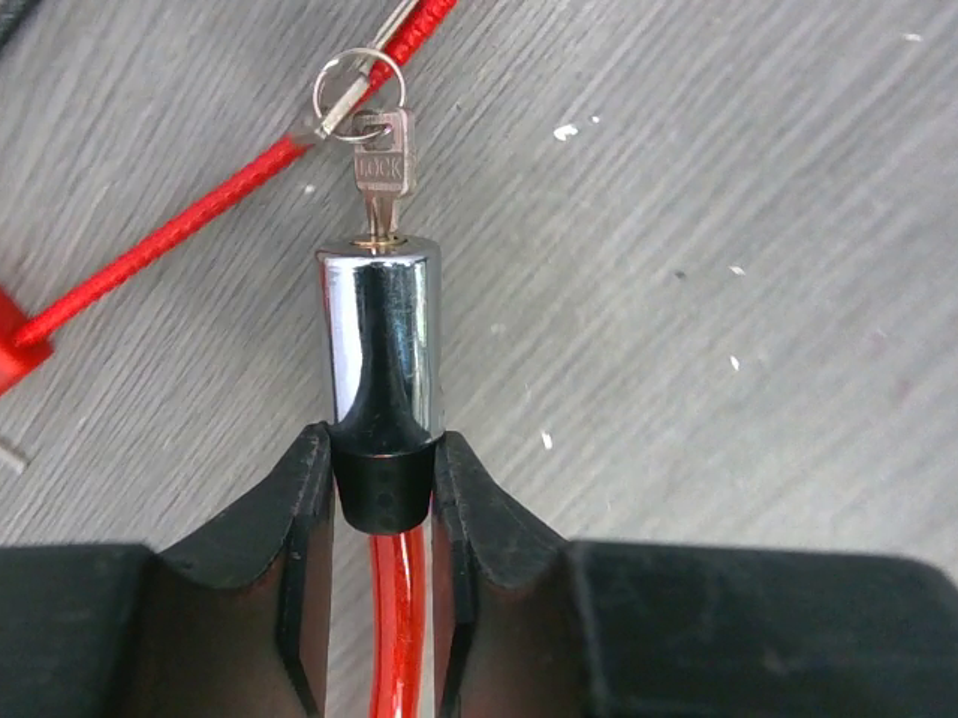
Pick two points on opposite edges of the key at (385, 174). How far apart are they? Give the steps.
Actual span ≈ 1.2 cm
Endpoints: (354, 176), (413, 173)
Span in the image = √((413 - 354)² + (176 - 173)²) = 59 px
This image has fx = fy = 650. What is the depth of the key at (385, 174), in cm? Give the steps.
Distance from the camera = focal length × actual span / span in the image = 650 × 1.2 / 59 = 13.2 cm
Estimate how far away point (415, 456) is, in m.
0.129
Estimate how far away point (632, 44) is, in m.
0.136
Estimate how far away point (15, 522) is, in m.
0.183
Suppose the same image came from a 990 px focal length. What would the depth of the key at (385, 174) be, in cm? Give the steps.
Distance from the camera = focal length × actual span / span in the image = 990 × 1.2 / 59 = 20.1 cm
